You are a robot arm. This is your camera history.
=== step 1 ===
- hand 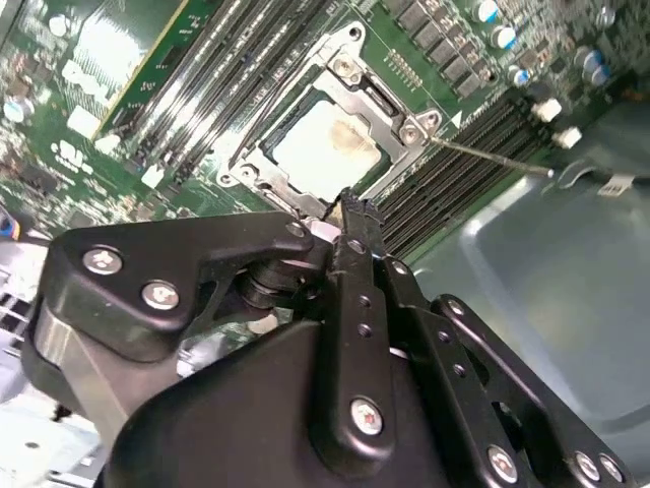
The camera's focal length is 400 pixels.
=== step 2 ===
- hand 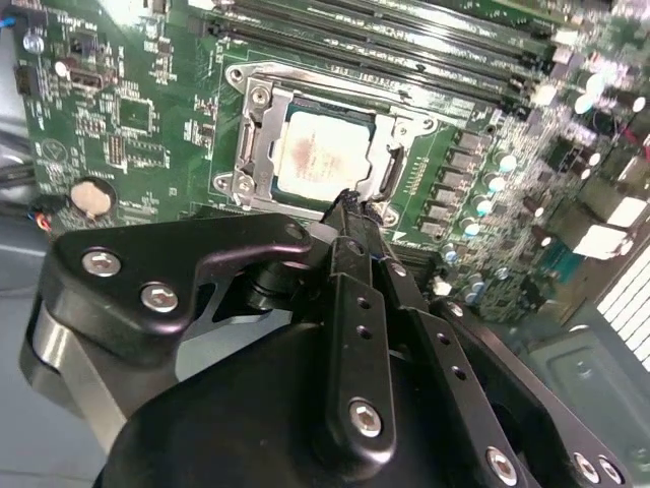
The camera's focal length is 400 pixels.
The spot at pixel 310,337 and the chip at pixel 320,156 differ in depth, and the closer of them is the spot at pixel 310,337.
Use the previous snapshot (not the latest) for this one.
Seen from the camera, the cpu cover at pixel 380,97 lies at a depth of 7.4 inches.
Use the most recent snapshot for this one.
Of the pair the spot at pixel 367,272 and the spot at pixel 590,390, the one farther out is the spot at pixel 590,390.
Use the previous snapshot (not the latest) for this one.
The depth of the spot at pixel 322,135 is 7.6 inches.
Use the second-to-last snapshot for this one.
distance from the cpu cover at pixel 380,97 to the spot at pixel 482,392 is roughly 5.7 inches
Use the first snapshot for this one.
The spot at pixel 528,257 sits 7.7 inches from the camera.
